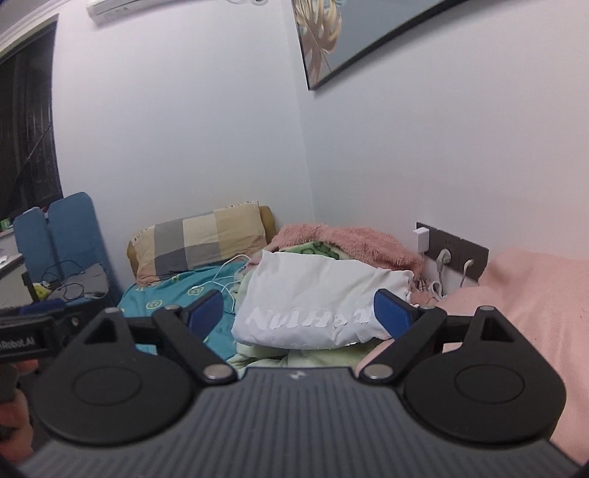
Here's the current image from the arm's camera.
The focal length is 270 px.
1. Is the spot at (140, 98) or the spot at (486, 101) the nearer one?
the spot at (486, 101)
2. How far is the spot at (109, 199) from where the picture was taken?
130.6 centimeters
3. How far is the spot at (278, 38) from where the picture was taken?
134.1 centimeters
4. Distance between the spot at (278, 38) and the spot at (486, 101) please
138.9 centimeters
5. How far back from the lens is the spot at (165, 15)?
113.8 centimeters
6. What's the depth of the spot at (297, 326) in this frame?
37.2 centimeters
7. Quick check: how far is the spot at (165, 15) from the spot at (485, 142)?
178.3 centimeters
